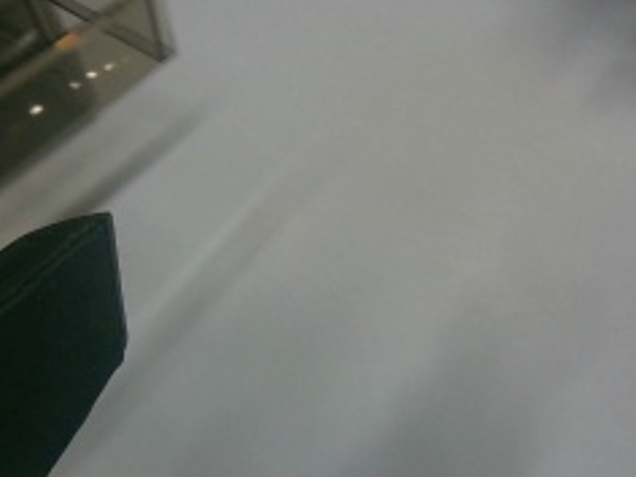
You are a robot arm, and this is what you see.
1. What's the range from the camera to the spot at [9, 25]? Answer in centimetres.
22.8 centimetres.
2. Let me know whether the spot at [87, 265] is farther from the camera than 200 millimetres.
Nope.
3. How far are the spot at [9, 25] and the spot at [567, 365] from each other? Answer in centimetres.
24.7 centimetres.
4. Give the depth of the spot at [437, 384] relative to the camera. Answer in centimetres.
21.0 centimetres.
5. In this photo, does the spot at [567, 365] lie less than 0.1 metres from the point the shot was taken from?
Nope.
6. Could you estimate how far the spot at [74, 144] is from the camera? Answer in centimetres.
27.6 centimetres.
